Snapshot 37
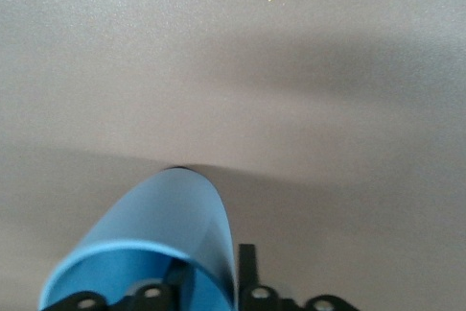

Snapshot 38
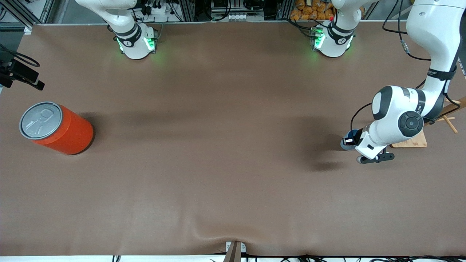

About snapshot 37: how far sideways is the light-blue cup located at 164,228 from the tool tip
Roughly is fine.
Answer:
2 cm to the left, more or less.
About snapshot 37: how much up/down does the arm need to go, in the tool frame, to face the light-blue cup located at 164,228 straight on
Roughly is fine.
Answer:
3 cm up relative to the gripper axis.
